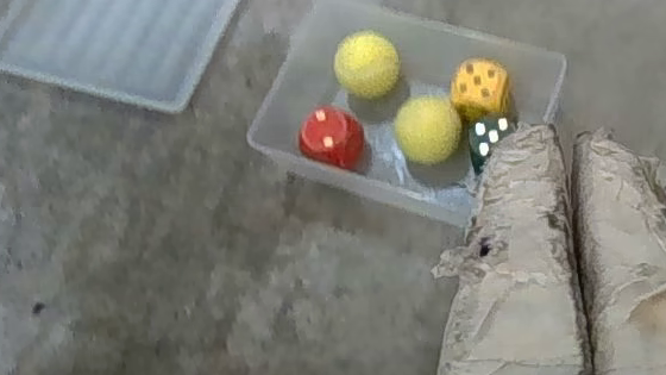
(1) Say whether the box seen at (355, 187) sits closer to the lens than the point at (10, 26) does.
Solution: yes
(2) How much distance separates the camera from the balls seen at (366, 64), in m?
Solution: About 0.784 meters from the camera.
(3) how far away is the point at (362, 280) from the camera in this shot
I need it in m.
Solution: Close to 0.757 meters.
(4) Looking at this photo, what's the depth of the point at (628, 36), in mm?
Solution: Close to 772 millimeters.
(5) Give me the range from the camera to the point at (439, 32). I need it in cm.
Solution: I'd estimate 81.3 centimeters.
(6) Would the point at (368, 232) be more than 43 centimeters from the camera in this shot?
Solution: yes
